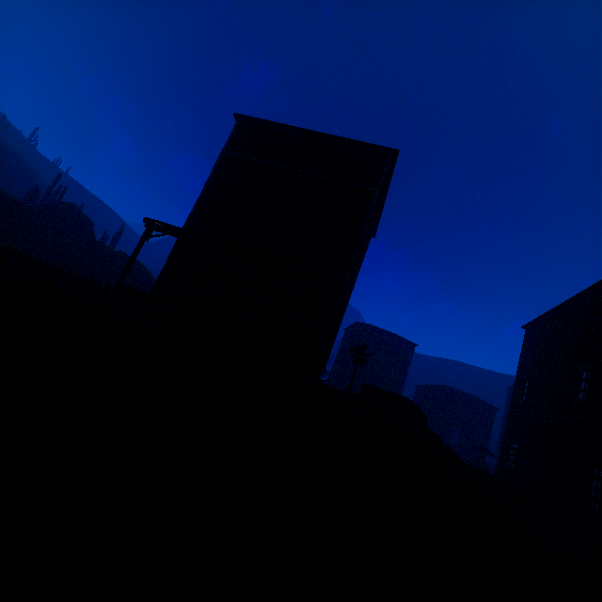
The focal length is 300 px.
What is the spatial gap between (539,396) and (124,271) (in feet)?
70.3

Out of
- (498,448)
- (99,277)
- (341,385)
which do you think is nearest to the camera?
(99,277)

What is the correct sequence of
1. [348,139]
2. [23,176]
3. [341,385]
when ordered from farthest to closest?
[23,176]
[341,385]
[348,139]

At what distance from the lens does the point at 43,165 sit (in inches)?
2714

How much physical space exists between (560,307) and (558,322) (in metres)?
0.85

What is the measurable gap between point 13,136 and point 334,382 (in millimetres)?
80921

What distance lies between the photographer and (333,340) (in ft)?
61.3

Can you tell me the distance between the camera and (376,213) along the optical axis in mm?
18359

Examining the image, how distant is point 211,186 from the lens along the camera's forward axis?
1462cm

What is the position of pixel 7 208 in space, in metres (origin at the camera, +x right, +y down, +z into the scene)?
(-22.00, -6.94, 22.53)

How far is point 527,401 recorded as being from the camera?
17.7 m

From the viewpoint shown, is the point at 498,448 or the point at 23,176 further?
the point at 23,176

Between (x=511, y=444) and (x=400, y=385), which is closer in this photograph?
(x=511, y=444)

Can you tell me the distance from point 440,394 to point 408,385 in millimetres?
42582

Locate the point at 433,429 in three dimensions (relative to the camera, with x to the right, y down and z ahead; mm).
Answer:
(16849, 16369, 38375)

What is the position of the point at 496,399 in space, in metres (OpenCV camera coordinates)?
(45.51, 22.92, 70.19)

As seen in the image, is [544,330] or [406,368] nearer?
[544,330]

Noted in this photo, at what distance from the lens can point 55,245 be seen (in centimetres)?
2475

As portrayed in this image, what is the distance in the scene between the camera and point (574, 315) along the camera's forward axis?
15328 mm

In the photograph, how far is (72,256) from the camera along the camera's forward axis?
25250 millimetres

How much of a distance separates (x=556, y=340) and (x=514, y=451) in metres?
6.94

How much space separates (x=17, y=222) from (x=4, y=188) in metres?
31.5

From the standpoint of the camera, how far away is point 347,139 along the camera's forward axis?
14.2 meters
